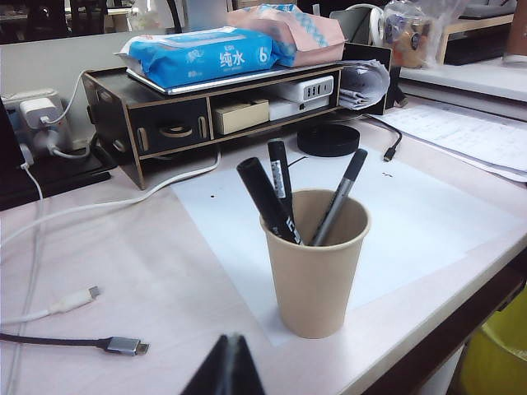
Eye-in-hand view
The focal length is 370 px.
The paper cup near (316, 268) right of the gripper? yes
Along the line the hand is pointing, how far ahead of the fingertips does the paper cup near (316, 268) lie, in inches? 4.7 inches
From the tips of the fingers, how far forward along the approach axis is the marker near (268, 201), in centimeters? 13.8 centimeters
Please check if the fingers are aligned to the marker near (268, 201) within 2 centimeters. no
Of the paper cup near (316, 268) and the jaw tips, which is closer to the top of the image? the paper cup near (316, 268)
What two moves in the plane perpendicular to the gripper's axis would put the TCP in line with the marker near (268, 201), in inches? right by 0.3 inches, down by 1.4 inches
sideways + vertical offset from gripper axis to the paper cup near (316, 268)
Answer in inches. right by 1.5 inches, down by 2.9 inches
